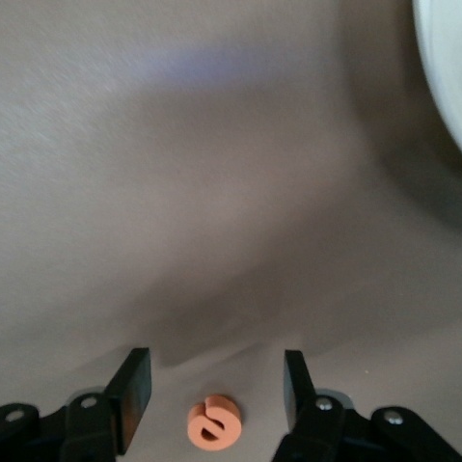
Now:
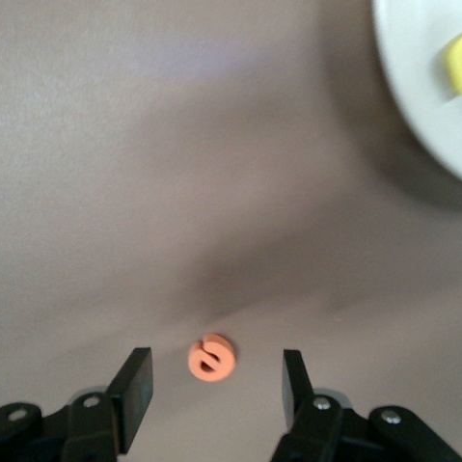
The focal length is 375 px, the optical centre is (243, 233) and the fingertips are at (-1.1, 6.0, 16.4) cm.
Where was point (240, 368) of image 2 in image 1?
[247, 435]
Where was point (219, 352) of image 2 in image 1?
[223, 418]
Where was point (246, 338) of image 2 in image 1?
[254, 396]
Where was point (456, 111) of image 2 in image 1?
out of view
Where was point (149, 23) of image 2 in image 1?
[128, 33]
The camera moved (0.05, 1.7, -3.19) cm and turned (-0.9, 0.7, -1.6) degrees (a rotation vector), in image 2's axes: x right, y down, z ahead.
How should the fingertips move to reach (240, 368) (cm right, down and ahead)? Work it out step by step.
Same point in image 1: (247, 435)
Lens distortion: small
With the camera's turn undone = (247, 435) rotated by (0.9, -0.7, 1.6) degrees = (237, 427)
Disparity in y = 427 - 368 = 59 px
Pixels from centre = 427 - 233 = 194 px
Depth = (focal length * move down - pixels from centre * move ahead) / disparity = (375 * 1.7 - 194 * (-3.19)) / 59 = (637.5 - (-618.86)) / 59 = 1256.36 / 59 = 21.3 cm
Right of the camera = (x - centre x) * depth / focal length = (240 - 243) * 21.3 / 375 = -0.2 cm
Down from the camera = (y - centre y) * depth / focal length = (368 - 233) * 21.3 / 375 = 7.7 cm
From the fingertips = (right, down, depth) - fingertips = (-0.2, 7.7, 21.3) - (-1.1, 6.0, 16.4) = (0.9, 1.7, 4.9) cm
Is that point where the fingertips would close? no
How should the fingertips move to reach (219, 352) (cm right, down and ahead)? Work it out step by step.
Same point in image 1: (223, 418)
Lens distortion: small
With the camera's turn undone = (223, 418) rotated by (0.9, -0.7, 1.6) degrees = (214, 410)
Disparity in y = 410 - 352 = 58 px
Pixels from centre = 410 - 233 = 177 px
Depth = (focal length * move down - pixels from centre * move ahead) / disparity = (375 * 1.7 - 177 * (-3.19)) / 58 = (637.5 - (-564.63)) / 58 = 1202.13 / 58 = 20.7 cm
Right of the camera = (x - centre x) * depth / focal length = (219 - 243) * 20.7 / 375 = -1.3 cm
Down from the camera = (y - centre y) * depth / focal length = (352 - 233) * 20.7 / 375 = 6.6 cm
From the fingertips = (right, down, depth) - fingertips = (-1.3, 6.6, 20.7) - (-1.1, 6.0, 16.4) = (-0.2, 0.6, 4.3) cm
Is that point where the fingertips would close? no
